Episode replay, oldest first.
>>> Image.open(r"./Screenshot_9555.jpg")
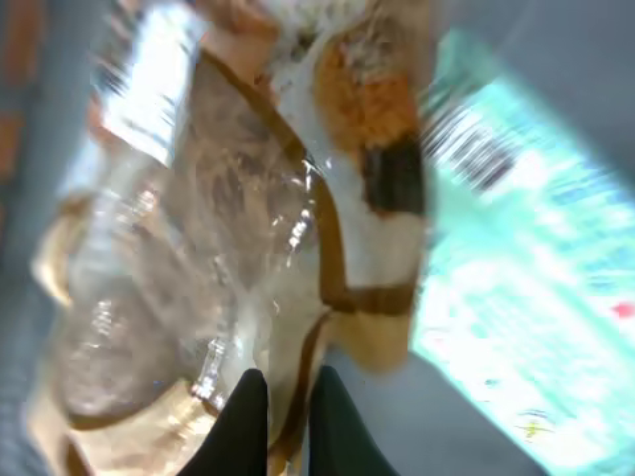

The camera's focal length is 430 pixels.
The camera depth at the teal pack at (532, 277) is twelve centimetres.
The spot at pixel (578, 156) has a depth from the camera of eleven centimetres.
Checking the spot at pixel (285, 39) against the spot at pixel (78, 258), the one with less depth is the spot at pixel (285, 39).
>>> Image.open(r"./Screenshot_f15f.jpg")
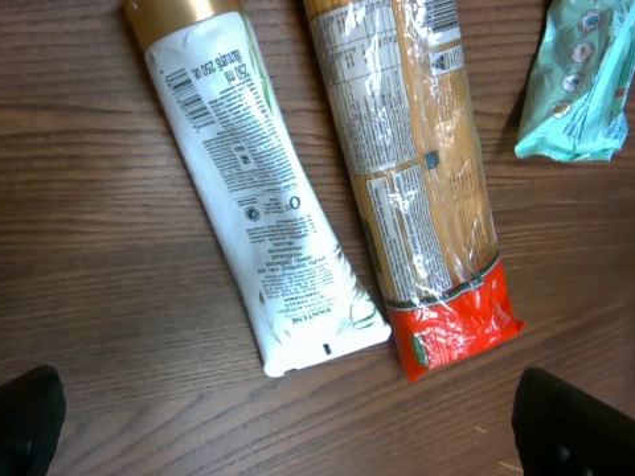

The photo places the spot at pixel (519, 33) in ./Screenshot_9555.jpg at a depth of thirteen centimetres.
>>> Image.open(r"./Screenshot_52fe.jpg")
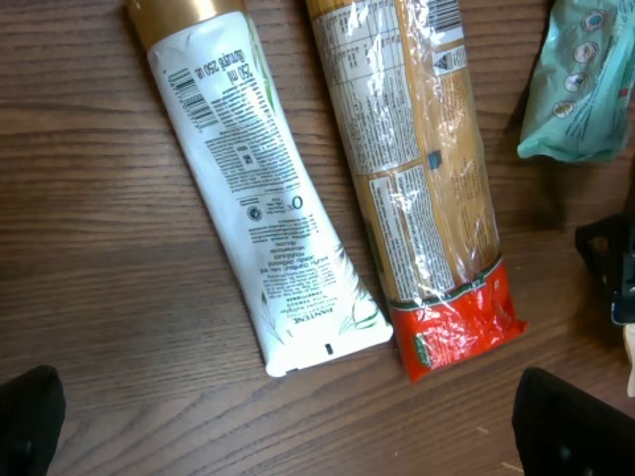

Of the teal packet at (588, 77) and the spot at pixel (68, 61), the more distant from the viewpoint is the teal packet at (588, 77).
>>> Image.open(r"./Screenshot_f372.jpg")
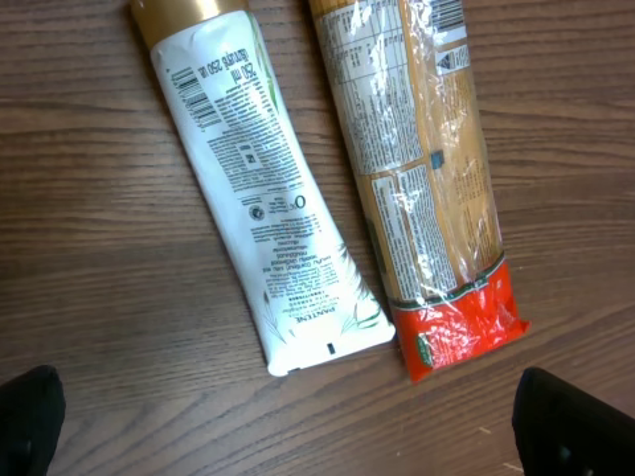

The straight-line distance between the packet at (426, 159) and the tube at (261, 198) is nine centimetres.
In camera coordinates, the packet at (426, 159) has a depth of twenty-three centimetres.
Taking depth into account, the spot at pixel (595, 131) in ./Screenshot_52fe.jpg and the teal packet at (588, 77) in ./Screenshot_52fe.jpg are three centimetres apart.
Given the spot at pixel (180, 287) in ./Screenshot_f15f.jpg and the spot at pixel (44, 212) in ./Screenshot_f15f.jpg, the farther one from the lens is the spot at pixel (180, 287) in ./Screenshot_f15f.jpg.
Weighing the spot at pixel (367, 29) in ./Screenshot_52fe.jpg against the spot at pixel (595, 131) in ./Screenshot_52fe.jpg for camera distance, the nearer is the spot at pixel (367, 29) in ./Screenshot_52fe.jpg.
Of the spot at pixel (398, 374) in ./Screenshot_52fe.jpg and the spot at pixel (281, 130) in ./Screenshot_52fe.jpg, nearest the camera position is the spot at pixel (281, 130) in ./Screenshot_52fe.jpg.
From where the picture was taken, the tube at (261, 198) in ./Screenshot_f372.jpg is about twenty centimetres away.
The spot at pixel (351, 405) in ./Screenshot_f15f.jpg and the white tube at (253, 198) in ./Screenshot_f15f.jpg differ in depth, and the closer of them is the white tube at (253, 198) in ./Screenshot_f15f.jpg.
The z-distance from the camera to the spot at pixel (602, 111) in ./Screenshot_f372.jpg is thirty-three centimetres.
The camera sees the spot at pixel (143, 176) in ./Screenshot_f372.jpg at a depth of twenty-one centimetres.
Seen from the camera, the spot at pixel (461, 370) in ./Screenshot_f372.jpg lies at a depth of thirty-two centimetres.
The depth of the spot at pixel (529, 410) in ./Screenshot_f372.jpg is nine centimetres.
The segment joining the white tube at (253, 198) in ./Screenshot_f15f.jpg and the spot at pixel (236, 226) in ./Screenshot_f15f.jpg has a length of two centimetres.
